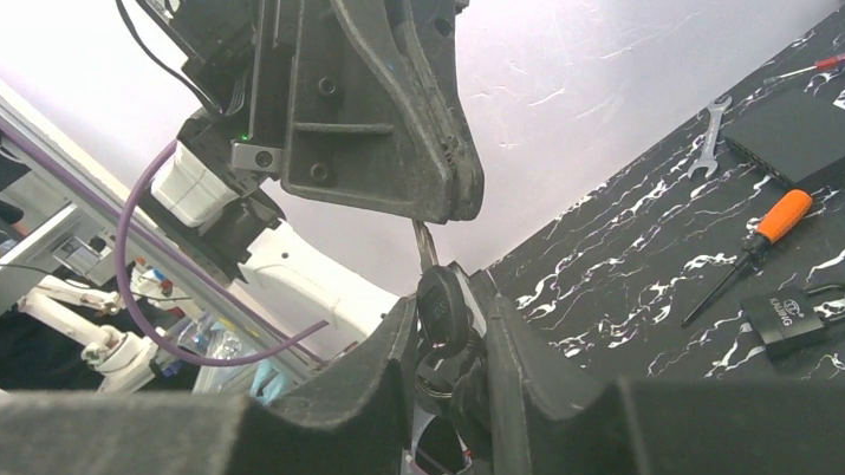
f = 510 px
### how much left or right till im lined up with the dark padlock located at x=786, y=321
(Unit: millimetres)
281 millimetres right

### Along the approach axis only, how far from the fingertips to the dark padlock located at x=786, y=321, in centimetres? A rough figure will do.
14 centimetres

